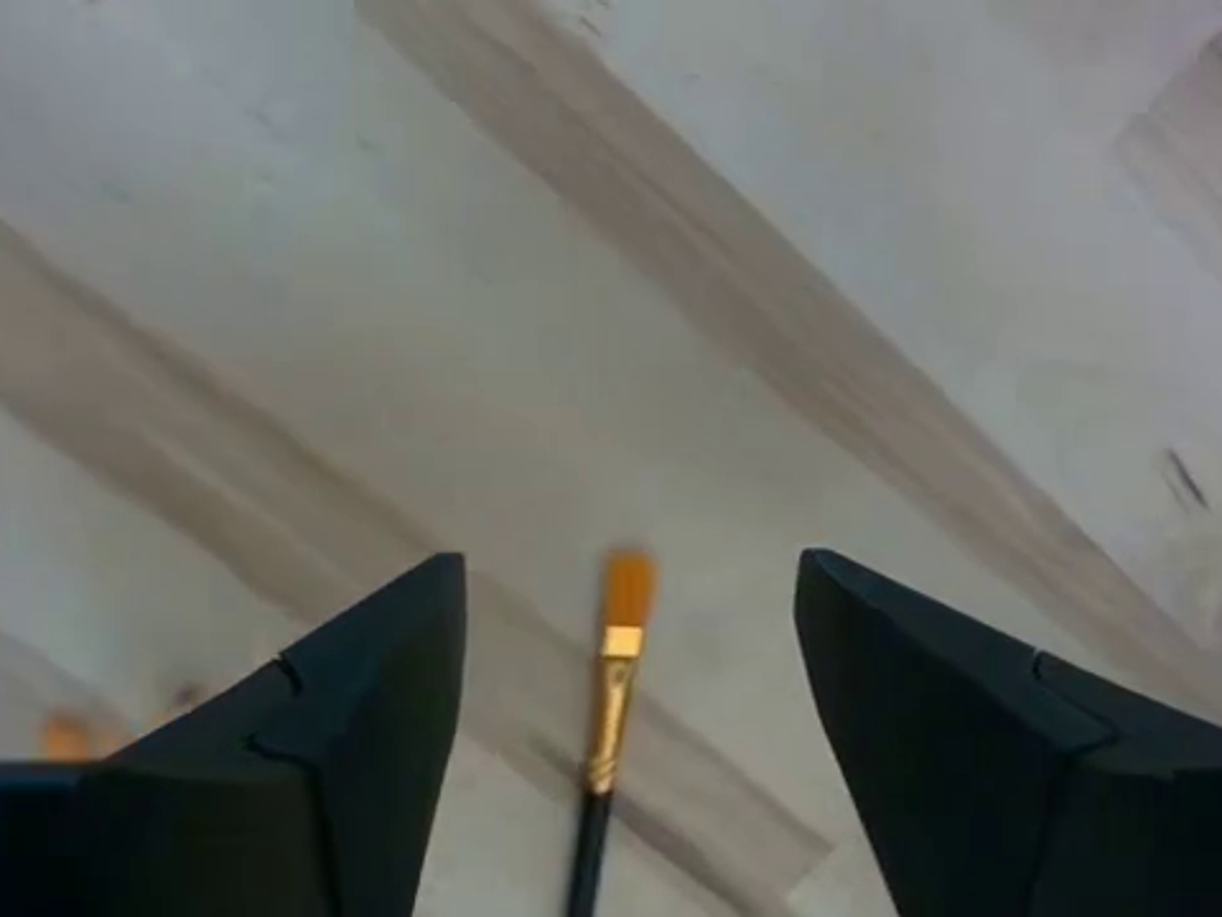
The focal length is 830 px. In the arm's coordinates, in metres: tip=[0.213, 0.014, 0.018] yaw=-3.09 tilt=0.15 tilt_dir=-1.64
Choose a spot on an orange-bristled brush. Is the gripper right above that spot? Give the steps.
Orange-bristled brush: pixel (632, 571)
Going straight down, the gripper lands at: (634, 525)
Offset right in the image ≈ 0.000 m
Offset up in the image ≈ -0.008 m
Image right, in the arm's axes = (cos(yaw), sin(yaw)) = (cos(-3.09), sin(-3.09)) = (-0.999, -0.052)
Image up, in the arm's axes = (-sin(yaw), cos(yaw)) = (0.052, -0.999)
Move = offset right × image right + offset up × image up = 0.000 × (-0.999, -0.052) + (-0.008) × (0.052, -0.999) = (0.000, 0.008) m
New position = tip + move = (0.213, 0.014) + (0.000, 0.008) = (0.213, 0.022) m
Length of the move = √(0.000² + 0.008²) = 0.008 m
Lined up (within 0.02 m)? 0.008 < 0.02, so yes
